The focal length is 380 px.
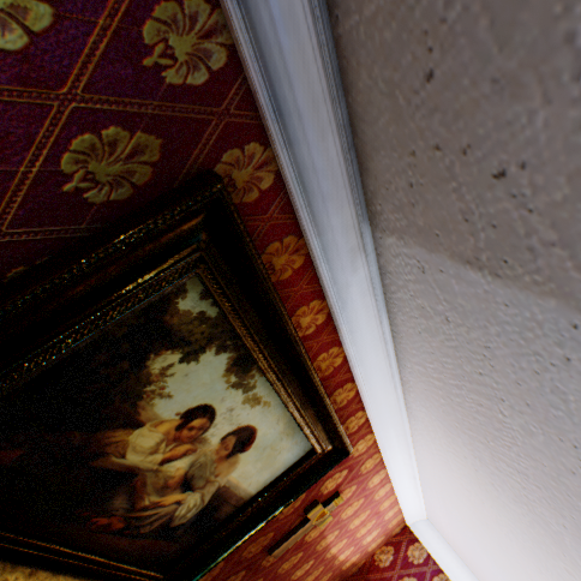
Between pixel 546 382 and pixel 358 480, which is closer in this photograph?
pixel 546 382

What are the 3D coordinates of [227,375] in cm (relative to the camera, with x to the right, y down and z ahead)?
(-25, 34, 156)

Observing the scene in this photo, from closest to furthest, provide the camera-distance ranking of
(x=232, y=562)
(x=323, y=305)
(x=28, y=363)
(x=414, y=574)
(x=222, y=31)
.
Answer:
(x=222, y=31) < (x=28, y=363) < (x=323, y=305) < (x=232, y=562) < (x=414, y=574)

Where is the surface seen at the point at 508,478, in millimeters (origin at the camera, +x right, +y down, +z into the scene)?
(972, 837, 1643)

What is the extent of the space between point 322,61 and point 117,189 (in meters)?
0.63

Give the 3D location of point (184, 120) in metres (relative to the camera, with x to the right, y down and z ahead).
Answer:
(-0.27, -0.44, 1.03)

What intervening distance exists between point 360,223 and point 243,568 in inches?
102

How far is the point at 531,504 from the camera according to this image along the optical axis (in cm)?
159

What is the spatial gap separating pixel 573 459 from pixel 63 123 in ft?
5.47

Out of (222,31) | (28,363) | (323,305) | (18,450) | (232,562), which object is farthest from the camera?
(232,562)

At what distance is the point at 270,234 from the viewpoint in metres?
1.35

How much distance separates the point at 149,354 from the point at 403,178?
0.98m

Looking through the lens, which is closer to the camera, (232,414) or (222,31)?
(222,31)

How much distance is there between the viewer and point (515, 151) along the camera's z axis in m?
0.72

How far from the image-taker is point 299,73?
1.05 meters

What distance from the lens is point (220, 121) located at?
1.08 m

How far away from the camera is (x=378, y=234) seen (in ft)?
4.54

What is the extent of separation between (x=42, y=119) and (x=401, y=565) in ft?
16.7

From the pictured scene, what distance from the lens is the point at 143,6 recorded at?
874mm

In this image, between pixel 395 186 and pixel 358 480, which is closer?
pixel 395 186

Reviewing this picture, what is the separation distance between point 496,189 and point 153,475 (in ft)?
5.42

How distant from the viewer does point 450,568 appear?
3972 millimetres

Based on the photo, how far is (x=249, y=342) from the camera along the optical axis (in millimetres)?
1480
